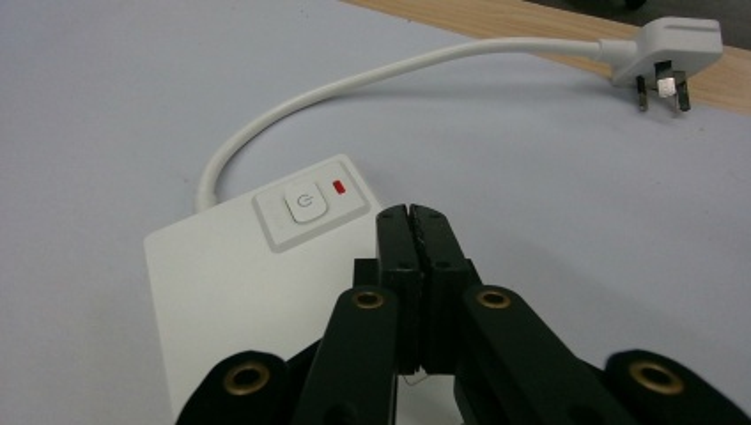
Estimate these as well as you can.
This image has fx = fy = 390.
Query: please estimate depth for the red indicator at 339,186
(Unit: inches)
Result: 5.7 in.
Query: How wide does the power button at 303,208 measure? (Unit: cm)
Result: 1.3 cm.
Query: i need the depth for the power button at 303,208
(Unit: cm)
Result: 14.1 cm.
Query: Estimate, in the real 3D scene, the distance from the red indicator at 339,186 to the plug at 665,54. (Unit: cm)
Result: 16.3 cm.
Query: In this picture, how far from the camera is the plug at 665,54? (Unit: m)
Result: 0.176 m.
